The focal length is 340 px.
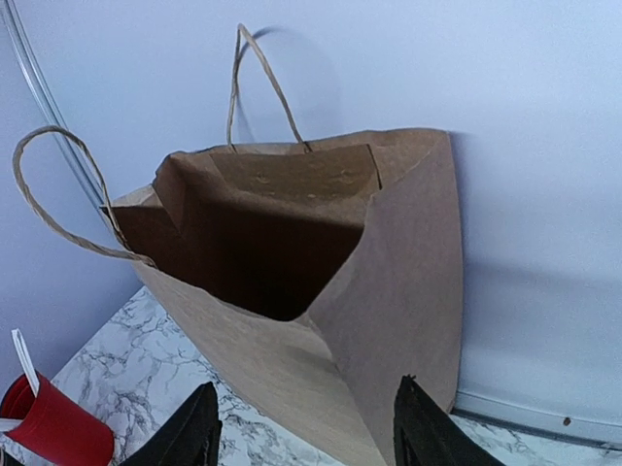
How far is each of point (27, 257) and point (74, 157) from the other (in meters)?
0.234

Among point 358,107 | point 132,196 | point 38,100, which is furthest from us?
point 38,100

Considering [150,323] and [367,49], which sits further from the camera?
[150,323]

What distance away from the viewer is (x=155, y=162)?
415mm

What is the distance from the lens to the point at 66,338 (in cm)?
60.1

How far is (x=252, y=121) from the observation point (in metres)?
0.265

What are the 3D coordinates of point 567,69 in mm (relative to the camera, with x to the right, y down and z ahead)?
(129, -78, 115)

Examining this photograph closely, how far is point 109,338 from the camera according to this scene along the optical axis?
1.959 ft

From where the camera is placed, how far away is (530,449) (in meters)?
0.237

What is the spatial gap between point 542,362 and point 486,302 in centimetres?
9.5

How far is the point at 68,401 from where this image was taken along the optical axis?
34.9 centimetres

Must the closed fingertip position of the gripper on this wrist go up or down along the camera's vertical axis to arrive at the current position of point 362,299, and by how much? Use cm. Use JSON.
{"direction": "up", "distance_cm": 3.0}

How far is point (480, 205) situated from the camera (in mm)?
194

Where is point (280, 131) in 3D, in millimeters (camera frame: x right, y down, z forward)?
(-18, -77, 254)

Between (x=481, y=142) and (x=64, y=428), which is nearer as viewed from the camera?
(x=481, y=142)

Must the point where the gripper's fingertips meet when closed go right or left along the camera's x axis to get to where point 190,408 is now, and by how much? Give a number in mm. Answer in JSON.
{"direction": "left", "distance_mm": 31}

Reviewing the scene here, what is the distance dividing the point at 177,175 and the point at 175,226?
0.048 meters

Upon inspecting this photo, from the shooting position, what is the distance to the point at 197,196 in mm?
312

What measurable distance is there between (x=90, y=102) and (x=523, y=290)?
23.37 inches

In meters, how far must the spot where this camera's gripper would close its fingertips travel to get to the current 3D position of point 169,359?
0.497

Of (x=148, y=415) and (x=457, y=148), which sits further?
(x=148, y=415)

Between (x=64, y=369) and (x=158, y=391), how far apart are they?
0.993 ft

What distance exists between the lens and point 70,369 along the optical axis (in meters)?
0.547

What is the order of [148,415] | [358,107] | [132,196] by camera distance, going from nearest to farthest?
[358,107] → [132,196] → [148,415]

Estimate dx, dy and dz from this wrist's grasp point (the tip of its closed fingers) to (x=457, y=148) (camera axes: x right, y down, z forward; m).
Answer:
(0.090, -0.101, 0.088)

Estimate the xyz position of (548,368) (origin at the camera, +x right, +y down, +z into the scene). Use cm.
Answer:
(22.8, 12.9, 23.6)

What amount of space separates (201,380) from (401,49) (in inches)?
18.99
